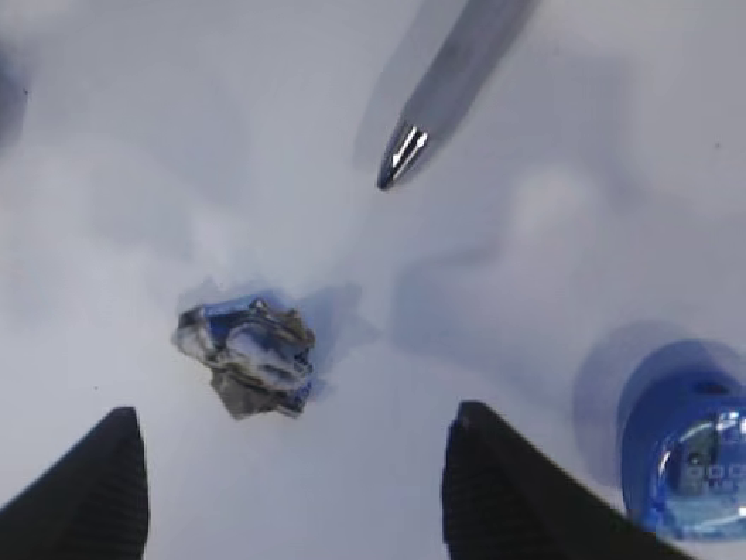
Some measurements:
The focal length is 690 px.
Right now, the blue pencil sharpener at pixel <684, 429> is 10.1cm from the gripper tips.
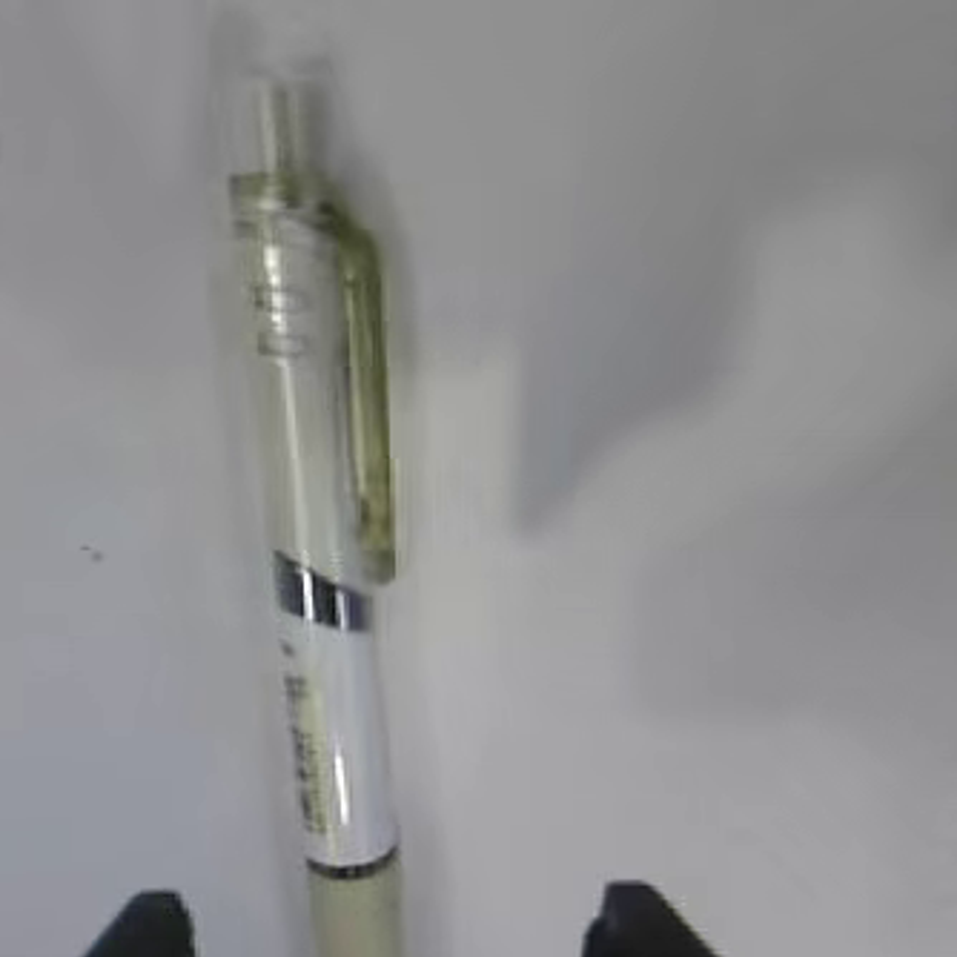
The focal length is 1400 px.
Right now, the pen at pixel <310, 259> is 7.4cm from the gripper tips.
